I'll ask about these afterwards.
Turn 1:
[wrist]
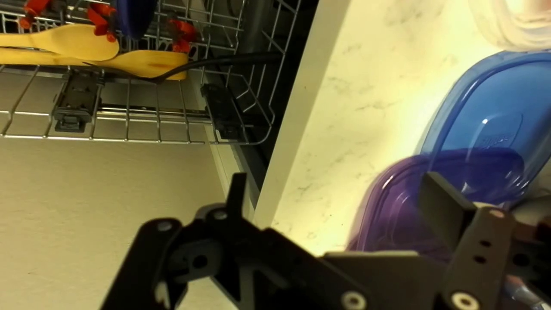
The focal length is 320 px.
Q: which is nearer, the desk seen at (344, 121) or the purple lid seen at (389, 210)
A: desk
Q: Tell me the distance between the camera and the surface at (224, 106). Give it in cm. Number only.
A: 55.3
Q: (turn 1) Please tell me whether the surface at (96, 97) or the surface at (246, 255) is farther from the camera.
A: surface at (96, 97)
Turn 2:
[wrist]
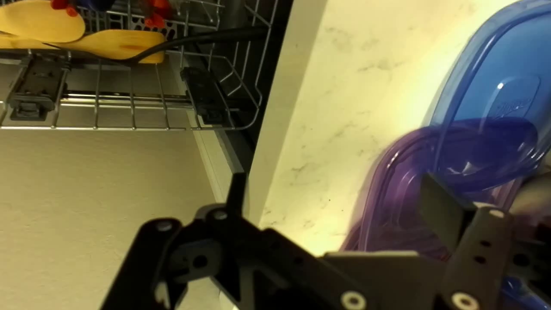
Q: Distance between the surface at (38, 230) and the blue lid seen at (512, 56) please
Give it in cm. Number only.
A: 52.2
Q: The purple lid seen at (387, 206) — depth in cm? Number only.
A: 29.4
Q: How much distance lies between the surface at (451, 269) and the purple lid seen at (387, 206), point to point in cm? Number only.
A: 22.4
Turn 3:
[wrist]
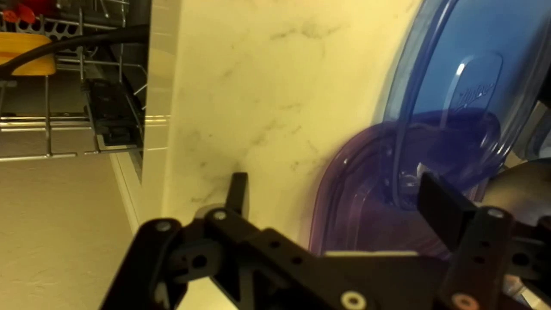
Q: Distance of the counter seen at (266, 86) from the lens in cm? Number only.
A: 13.8
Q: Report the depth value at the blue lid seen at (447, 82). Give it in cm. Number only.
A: 20.8
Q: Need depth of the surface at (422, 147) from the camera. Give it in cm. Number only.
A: 23.0
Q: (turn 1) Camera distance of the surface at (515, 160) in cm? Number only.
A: 34.7
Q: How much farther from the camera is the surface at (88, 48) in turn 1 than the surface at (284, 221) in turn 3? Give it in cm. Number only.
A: 27.7
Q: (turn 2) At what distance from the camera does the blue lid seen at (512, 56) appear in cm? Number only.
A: 24.3
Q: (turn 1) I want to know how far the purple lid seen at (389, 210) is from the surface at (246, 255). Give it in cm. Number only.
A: 26.2
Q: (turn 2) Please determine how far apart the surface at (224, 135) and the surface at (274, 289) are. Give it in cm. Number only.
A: 41.4
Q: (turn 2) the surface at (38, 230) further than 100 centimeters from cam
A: No.
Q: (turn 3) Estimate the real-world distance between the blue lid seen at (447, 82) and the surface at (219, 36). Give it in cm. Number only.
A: 16.2
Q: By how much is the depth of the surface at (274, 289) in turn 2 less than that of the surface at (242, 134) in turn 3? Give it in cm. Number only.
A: 5.6
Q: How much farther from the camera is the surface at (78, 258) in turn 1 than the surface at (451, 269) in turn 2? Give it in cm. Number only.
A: 32.8
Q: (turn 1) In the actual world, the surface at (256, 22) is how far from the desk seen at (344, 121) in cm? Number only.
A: 35.7
